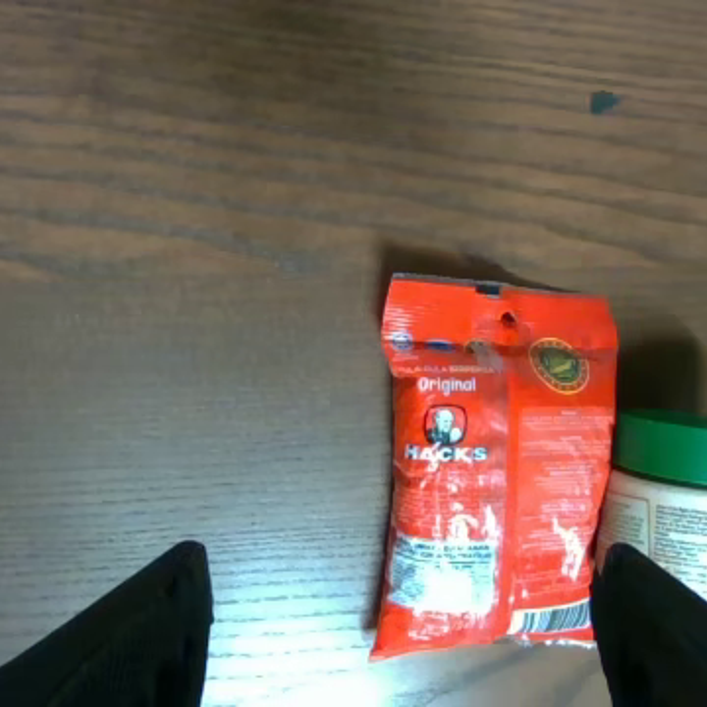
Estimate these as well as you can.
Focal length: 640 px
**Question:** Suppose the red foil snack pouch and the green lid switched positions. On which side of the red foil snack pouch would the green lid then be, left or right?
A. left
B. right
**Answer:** A

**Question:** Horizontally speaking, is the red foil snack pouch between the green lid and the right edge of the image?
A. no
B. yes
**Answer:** A

